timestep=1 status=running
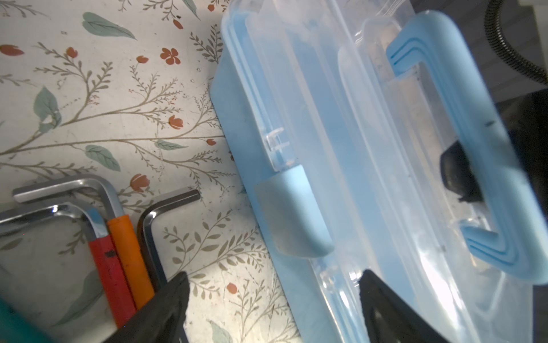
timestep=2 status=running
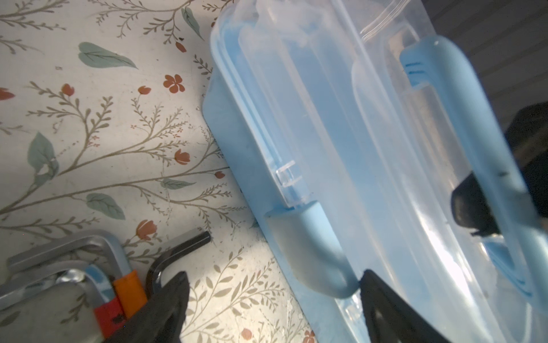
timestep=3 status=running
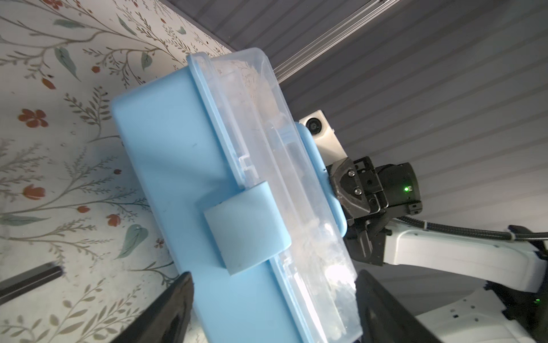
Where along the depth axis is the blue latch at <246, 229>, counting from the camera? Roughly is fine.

Roughly 120 millimeters from the viewpoint.

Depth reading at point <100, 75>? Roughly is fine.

It's roughly 217 millimeters from the lens.

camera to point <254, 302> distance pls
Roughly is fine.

Its depth is about 128 millimeters.

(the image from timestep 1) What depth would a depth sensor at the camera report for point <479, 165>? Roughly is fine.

Roughly 85 millimeters from the viewpoint.

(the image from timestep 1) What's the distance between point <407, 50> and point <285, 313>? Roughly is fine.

About 198 millimeters.

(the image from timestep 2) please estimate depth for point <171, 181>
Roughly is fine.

143 millimeters, roughly.

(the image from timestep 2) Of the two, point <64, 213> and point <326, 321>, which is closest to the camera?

Point <64, 213> is the nearer one.

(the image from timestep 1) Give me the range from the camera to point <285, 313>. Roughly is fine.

171 millimeters, roughly.

